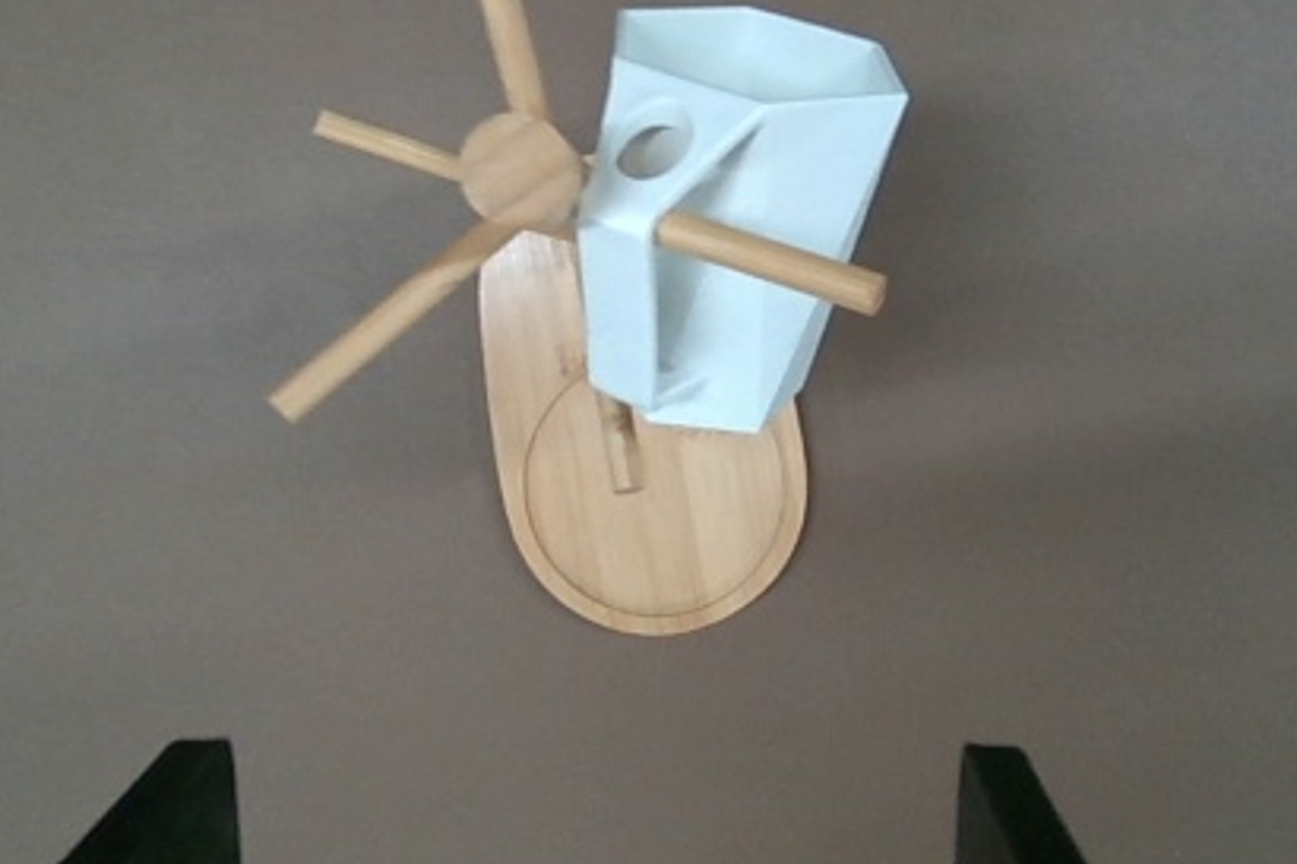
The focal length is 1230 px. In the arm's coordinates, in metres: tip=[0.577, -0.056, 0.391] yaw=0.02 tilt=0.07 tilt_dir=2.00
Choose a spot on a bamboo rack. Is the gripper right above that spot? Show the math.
Bamboo rack: at (656, 542)
Going straight down, the gripper lands at: (677, 470)
Gap right in the image ≈ -0.011 m
Gap up in the image ≈ -0.033 m
Image right, in the arm's axes = (cos(yaw), sin(yaw)) = (cos(0.02), sin(0.02)) = (1.000, 0.020)
Image up, in the arm's axes = (-sin(yaw), cos(yaw)) = (-0.020, 1.000)
Move = gap right * image right + gap up * image up = -0.011 * (1.000, 0.020) + (-0.033) * (-0.020, 1.000) = (-0.010, -0.033) m
Goal = tip + move = (0.577, -0.056) + (-0.010, -0.033) = (0.567, -0.089) m
Distance to move = sqrt((-0.010)^2 + (-0.033)^2) = 0.034 m
Lined up (within 0.02 m)? 0.034 >= 0.02, so no
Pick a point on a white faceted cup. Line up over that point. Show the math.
White faceted cup: at (770, 188)
Going straight down, the gripper lands at: (677, 470)
Gap right in the image ≈ 0.032 m
Gap up in the image ≈ 0.099 m
Image right, in the arm's axes = (cos(yaw), sin(yaw)) = (cos(0.02), sin(0.02)) = (1.000, 0.020)
Image up, in the arm's axes = (-sin(yaw), cos(yaw)) = (-0.020, 1.000)
Move = gap right * image right + gap up * image up = 0.032 * (1.000, 0.020) + 0.099 * (-0.020, 1.000) = (0.030, 0.100) m
Goal = tip + move = (0.577, -0.056) + (0.030, 0.100) = (0.607, 0.044) m
Distance to move = sqrt(0.030^2 + 0.100^2) = 0.104 m
Already lined up (within 0.02 m)? 0.104 >= 0.02, so no
